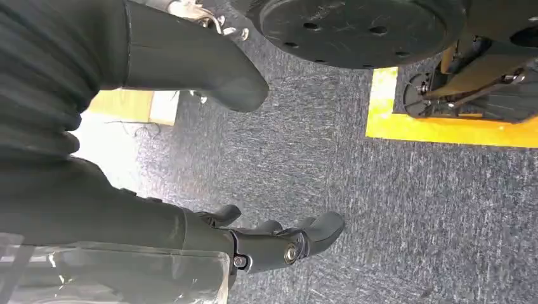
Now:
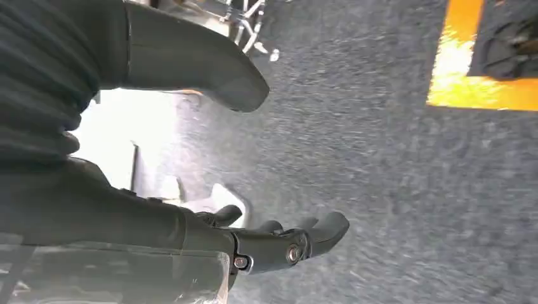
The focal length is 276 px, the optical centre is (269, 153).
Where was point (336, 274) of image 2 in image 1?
[298, 293]
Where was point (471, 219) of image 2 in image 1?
[404, 233]
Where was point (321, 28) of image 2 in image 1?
[273, 66]
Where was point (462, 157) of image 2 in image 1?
[394, 180]
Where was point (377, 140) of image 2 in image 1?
[327, 167]
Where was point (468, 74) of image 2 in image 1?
[393, 112]
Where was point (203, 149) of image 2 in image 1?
[164, 177]
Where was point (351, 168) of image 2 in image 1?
[306, 192]
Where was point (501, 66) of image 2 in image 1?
[416, 107]
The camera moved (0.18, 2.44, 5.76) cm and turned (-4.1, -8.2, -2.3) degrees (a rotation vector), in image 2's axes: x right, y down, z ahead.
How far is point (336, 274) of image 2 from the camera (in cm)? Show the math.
Same point in image 1: (298, 293)
Lens distortion: small
Without the rotation = (298, 293) rotated by (4.1, 8.2, 2.3) degrees = (332, 274)
Shift in x = 332 - 336 = -4 px, too small to triangulate
Depth by eye: about 70.6 cm
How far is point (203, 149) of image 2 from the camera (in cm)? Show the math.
Same point in image 1: (164, 177)
Lens distortion: small
Without the rotation = (164, 177) rotated by (4.1, 8.2, 2.3) degrees = (207, 153)
Shift in x = 207 - 203 = 4 px, too small to triangulate
Depth by eye: about 137.2 cm
